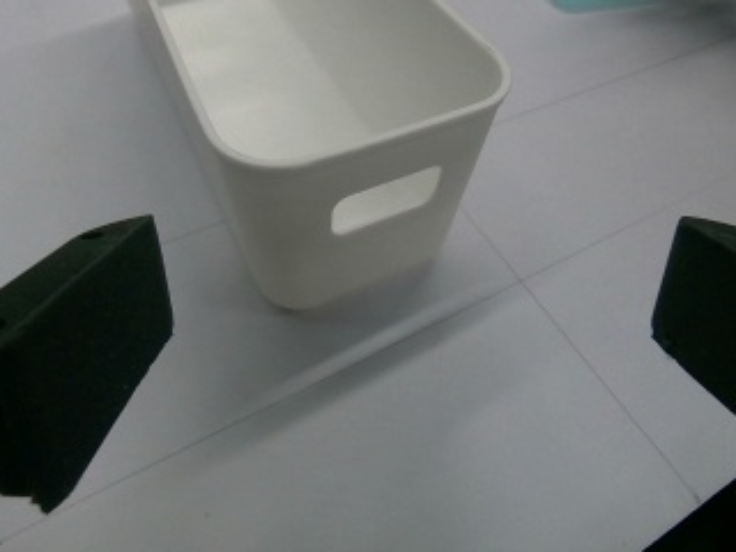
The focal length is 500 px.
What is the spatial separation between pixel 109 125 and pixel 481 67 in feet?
0.671

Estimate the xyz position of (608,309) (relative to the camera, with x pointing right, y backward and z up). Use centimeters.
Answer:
(10.8, -22.2, -1.5)

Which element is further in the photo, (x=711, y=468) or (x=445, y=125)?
(x=711, y=468)

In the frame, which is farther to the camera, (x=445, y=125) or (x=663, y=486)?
(x=663, y=486)

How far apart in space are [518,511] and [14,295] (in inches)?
6.62

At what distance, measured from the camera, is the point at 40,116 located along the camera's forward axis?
271 mm

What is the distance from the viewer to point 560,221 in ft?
0.812

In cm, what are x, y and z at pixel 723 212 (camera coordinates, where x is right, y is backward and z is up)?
(18.7, -25.6, 3.3)

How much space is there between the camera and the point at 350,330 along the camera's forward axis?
21.0 cm

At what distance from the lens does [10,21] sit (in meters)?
0.315

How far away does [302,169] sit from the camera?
0.440 ft

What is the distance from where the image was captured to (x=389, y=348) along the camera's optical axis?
206mm

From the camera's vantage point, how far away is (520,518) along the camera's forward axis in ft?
0.568

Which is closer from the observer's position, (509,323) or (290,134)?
(509,323)

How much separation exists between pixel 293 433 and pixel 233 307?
61 mm

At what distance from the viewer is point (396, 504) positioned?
0.174m

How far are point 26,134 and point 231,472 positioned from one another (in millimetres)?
212

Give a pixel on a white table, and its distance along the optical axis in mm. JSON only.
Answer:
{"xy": [537, 449], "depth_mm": 187}
